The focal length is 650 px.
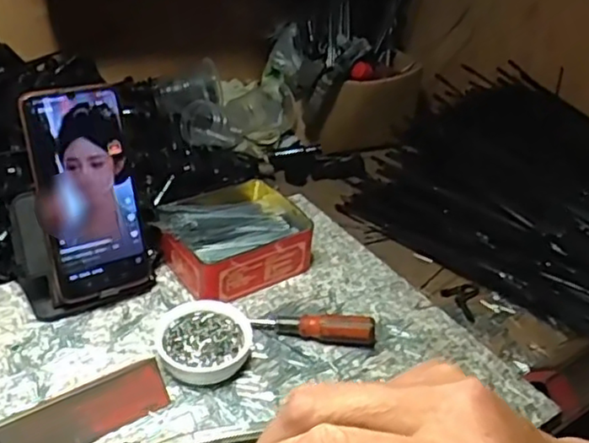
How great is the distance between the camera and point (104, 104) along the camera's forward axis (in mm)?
528

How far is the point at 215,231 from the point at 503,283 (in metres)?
0.285

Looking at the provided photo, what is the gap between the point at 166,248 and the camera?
1.953 feet

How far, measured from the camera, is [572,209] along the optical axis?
63.1cm

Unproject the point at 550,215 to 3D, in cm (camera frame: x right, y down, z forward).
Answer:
(25.2, -0.6, 64.0)

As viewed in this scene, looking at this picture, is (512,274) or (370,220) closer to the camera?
(512,274)

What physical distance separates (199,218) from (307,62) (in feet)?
0.973

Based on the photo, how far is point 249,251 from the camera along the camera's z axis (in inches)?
22.64

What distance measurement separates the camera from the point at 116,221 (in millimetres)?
540

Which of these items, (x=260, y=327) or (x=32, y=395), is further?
(x=260, y=327)

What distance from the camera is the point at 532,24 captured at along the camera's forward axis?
2.677ft

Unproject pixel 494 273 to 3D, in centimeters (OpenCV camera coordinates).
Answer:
(19.7, 5.1, 64.0)

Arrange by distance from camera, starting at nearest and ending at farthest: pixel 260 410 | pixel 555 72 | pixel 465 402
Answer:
pixel 465 402
pixel 260 410
pixel 555 72

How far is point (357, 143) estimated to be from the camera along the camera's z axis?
0.895m

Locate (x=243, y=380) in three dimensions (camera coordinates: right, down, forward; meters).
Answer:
(-0.040, 0.123, 0.503)

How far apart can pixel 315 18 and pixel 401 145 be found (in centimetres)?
19.5

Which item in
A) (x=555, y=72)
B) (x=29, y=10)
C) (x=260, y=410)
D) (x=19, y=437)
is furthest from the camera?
(x=555, y=72)

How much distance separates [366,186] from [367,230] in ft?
0.226

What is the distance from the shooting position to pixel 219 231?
604mm

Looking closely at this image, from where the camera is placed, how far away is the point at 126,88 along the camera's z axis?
2.587ft

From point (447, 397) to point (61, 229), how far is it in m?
0.410

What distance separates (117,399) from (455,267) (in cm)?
36.9

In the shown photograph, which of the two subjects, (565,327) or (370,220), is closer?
(565,327)
